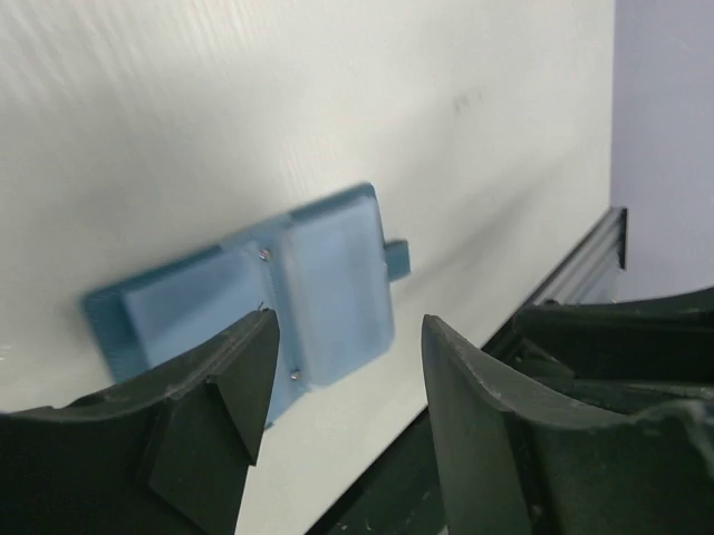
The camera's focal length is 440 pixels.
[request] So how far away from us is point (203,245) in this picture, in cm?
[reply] 18.8 cm.
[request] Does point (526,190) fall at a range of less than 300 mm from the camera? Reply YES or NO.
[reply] NO.
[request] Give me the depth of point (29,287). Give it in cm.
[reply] 14.8 cm.
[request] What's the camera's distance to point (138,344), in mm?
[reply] 168 mm.
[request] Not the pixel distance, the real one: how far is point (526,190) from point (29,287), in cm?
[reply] 35.7 cm.
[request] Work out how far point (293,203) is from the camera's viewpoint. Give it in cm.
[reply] 21.6 cm.
